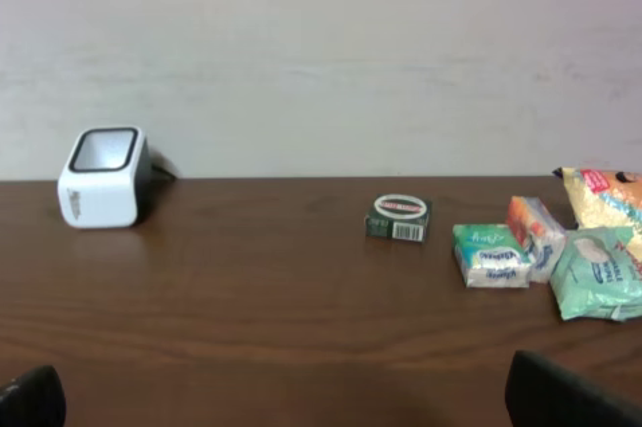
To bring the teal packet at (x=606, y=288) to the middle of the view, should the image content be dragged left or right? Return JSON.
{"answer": "left"}
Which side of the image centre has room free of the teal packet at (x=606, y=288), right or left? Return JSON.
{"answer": "left"}
